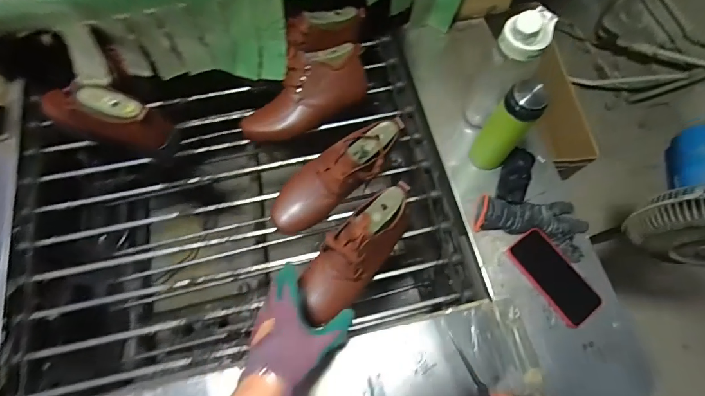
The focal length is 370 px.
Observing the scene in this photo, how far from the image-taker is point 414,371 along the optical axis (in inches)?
22.43

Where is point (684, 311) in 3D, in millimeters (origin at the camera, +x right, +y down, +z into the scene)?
(1339, 458, 1503)

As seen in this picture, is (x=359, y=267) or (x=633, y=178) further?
(x=633, y=178)

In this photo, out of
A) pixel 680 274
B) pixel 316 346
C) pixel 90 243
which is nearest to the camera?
pixel 316 346

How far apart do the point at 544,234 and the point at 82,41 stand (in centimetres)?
86.6

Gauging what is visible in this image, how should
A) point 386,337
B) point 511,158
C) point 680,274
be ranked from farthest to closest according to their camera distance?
point 680,274, point 511,158, point 386,337

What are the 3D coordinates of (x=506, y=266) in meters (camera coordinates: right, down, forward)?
(0.263, 0.117, 0.636)

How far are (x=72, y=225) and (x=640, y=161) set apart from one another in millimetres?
1883

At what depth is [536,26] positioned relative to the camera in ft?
1.726

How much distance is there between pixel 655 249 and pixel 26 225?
1.130 metres

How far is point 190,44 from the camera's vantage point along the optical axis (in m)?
0.726

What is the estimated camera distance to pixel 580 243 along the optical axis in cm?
64.5

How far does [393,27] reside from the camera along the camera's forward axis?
0.796 meters

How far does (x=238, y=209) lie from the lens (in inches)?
52.83

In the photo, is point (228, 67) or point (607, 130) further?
point (607, 130)

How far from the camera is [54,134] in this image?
0.758 metres

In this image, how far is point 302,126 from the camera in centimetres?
74.4

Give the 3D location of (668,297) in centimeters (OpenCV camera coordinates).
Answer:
(130.0, 40.9, 153.0)

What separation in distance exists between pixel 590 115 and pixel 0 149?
193.1 centimetres

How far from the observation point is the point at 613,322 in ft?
2.009

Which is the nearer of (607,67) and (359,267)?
(359,267)

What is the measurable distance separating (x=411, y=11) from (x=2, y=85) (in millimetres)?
845
